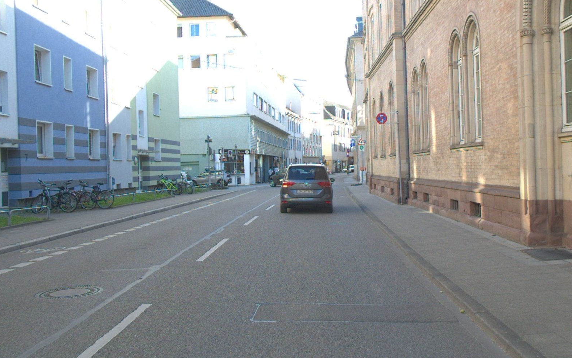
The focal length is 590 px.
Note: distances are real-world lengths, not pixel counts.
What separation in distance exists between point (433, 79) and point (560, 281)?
10.8m

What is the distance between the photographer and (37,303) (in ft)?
22.8

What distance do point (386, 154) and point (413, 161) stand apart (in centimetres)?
476

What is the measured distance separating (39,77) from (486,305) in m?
22.0

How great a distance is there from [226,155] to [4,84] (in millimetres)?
36236

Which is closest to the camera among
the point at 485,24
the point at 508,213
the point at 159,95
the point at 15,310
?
the point at 15,310

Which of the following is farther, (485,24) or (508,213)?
(485,24)

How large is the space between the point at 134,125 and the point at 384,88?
590 inches

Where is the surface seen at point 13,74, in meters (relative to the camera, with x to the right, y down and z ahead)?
(-9.61, -3.52, 21.12)

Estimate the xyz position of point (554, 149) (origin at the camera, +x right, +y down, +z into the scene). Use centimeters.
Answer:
(443, -46, 945)

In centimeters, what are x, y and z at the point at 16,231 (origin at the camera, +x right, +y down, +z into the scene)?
(-704, 129, 1575)

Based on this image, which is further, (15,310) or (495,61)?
(495,61)

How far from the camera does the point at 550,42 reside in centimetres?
938

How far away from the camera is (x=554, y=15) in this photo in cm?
936

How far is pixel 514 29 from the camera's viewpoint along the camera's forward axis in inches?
406

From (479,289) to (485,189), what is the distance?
5.79 meters

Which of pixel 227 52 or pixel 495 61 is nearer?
pixel 495 61

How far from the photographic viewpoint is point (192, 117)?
56549 mm

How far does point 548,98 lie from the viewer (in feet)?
31.0

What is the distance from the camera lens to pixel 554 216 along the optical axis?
9.46 m

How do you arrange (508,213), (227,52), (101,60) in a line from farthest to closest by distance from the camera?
(227,52) > (101,60) > (508,213)

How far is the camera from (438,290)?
7.17m

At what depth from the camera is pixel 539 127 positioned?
9558 mm
